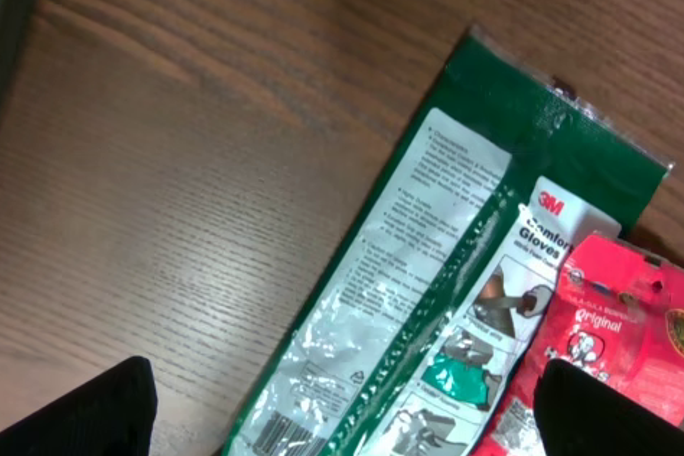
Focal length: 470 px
Check: the packet seen at (510,176) lies to the left of the end effector? Yes or no? No.
Check: the barcode seen at (286,446) lies to the left of the end effector? Yes or no? Yes.
how far is the barcode seen at (286,446) off the gripper line vertically in the hand cam
A rough figure will do. Should be 174 mm down.
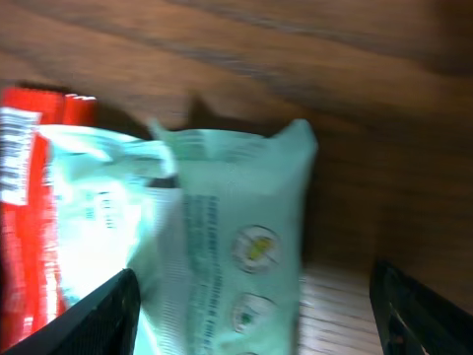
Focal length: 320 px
Check: the red snack bag seen at (31,107) lies to the left of the end effector? Yes or no? Yes.
how far is the red snack bag seen at (31,107) off the gripper line vertically in the hand cam
A rough figure will do. Should be 47 mm up.
